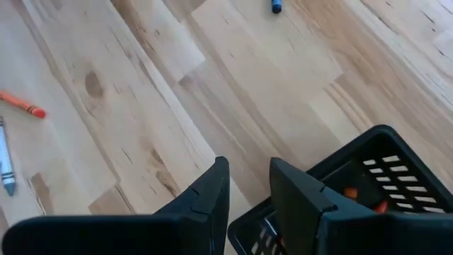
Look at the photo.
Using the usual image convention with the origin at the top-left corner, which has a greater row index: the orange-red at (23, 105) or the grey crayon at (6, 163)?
the grey crayon
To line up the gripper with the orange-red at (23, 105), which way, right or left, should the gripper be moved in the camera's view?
left
